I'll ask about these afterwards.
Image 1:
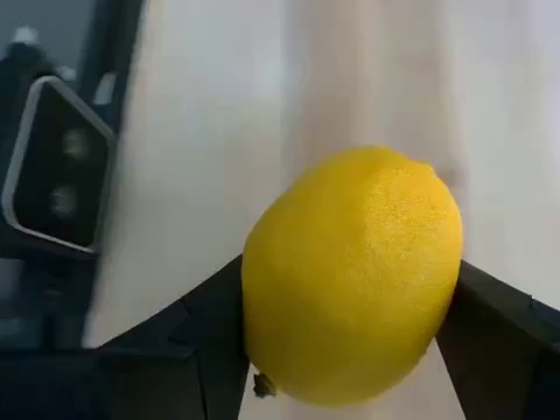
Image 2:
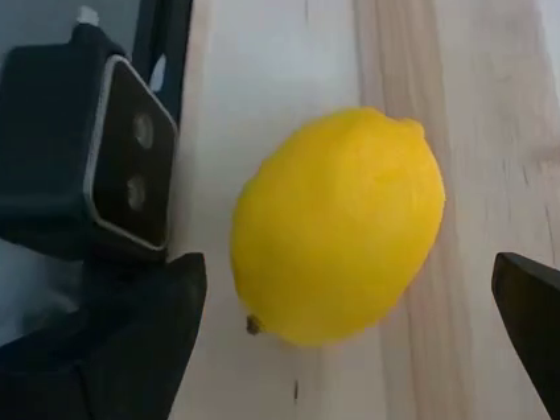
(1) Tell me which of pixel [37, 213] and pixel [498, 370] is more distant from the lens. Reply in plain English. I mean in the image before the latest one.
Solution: Pixel [37, 213].
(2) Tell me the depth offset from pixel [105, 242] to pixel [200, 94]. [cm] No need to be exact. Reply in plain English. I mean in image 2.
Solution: Around 5 cm deeper.
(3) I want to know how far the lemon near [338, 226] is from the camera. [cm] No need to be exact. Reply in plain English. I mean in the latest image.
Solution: Looks like 9 cm.
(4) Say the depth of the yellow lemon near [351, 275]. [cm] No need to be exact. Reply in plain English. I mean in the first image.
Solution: 7 cm from the camera.
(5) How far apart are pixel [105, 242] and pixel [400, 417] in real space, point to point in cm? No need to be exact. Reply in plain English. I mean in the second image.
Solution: My estimate is 9 cm.
